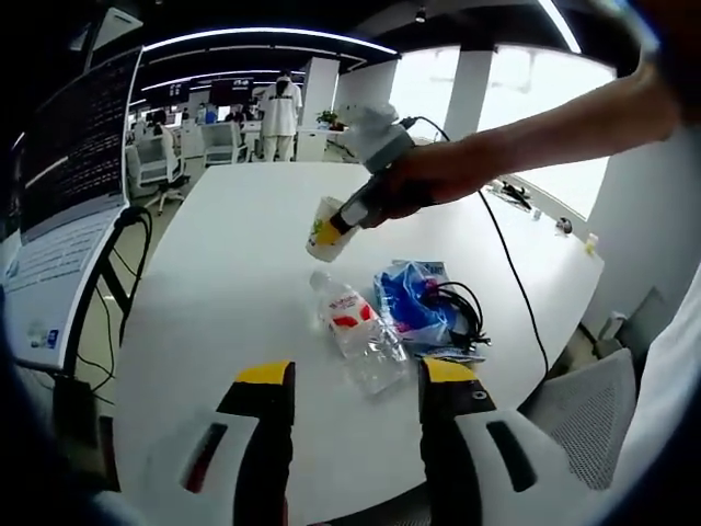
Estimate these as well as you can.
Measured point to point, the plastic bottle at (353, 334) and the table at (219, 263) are 27 centimetres apart.
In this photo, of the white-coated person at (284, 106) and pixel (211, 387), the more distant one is the white-coated person at (284, 106).
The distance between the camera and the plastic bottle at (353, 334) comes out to 24 centimetres.
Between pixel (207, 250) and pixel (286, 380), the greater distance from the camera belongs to pixel (207, 250).
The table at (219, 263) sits 35 centimetres from the camera.
